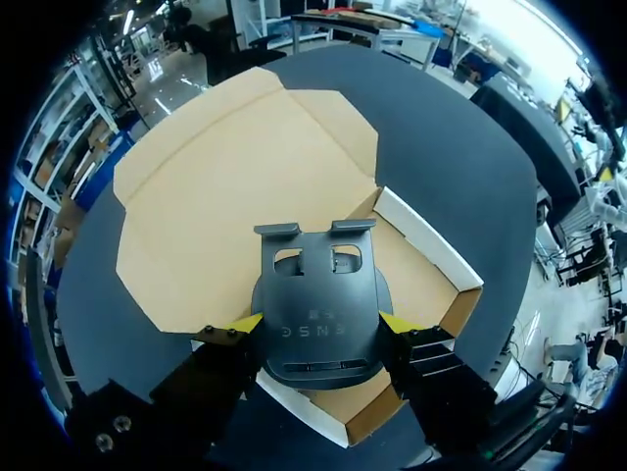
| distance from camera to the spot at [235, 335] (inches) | 3 |
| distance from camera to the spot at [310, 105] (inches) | 7 |
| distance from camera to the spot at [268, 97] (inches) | 6 |
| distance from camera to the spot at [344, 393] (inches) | 6 |
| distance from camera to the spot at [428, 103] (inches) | 12 |
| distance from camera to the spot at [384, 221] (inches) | 9 |
